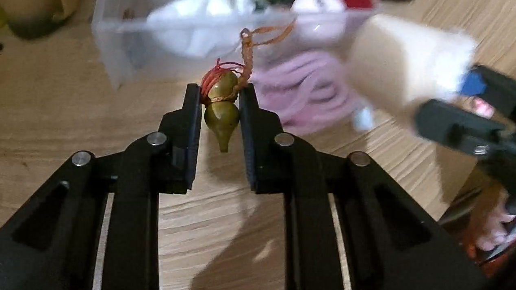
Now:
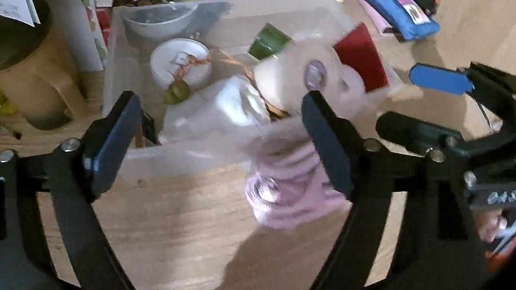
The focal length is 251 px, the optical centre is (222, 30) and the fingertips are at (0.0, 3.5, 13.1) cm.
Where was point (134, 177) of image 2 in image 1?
[117, 81]
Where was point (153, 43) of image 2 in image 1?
out of view
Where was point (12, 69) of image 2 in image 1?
out of view
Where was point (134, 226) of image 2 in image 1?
[111, 135]
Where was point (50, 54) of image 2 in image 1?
out of view
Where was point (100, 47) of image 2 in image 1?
out of view
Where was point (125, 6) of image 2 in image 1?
out of view
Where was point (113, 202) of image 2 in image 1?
[92, 108]
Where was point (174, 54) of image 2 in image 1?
out of view
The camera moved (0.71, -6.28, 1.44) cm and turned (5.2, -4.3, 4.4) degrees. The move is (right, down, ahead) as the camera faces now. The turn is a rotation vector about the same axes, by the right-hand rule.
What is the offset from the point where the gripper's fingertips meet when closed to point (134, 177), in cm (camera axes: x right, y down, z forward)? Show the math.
Same point in image 1: (117, 81)
Lens distortion: too large to triangulate
Depth ≈ 17.4 cm
Right of the camera ≈ -7.4 cm
Down from the camera ≈ 12.3 cm
From the fingertips = (right, down, depth) − fingertips = (-7.4, 12.3, 17.4) − (0.0, 3.5, 13.1) = (-7.4, 8.8, 4.3) cm
If I closed now, would that point be between the fingertips? no
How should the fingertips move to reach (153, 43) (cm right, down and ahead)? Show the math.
Same point in image 1: out of view, so can't triangulate
Depth ≈ 28.1 cm
Right of the camera ≈ -8.0 cm
Down from the camera ≈ 1.5 cm
From the fingertips = (right, down, depth) − fingertips = (-8.0, 1.5, 28.1) − (0.0, 3.5, 13.1) = (-8.0, -2.0, 15.0) cm
If I closed now, would that point be between the fingertips? no
